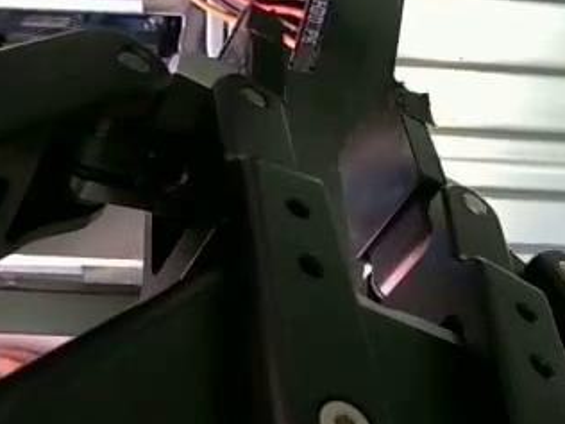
Q: Depth of the surface at [401, 263] from the viewer? No need to be exact. Tell me briefly.
A: Estimated at 127 mm.
Q: please estimate depth for the spot at [317, 9]
No need to be exact. Tell me briefly.
A: Maybe 158 mm.
Q: distance camera the surface at [34, 297]
No need to be exact. Tell me briefly.
A: I'd say 226 mm.
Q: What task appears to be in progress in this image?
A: The robot appears to be working around hardware with coloured wires, although the exact task is not clear.
Q: closest to cam between the surface at [52, 131] and the surface at [306, 54]? Tell me briefly.
A: The surface at [52, 131].
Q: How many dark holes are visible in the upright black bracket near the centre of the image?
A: Two holes.
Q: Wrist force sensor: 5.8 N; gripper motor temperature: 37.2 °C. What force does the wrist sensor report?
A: The wrist sensor reports a force of 5.8 N.
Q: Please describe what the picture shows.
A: The picture shows a close view of black mechanical gripper parts with screws and holes, with red and orange wires at the top and pale, ridged panels on the right.
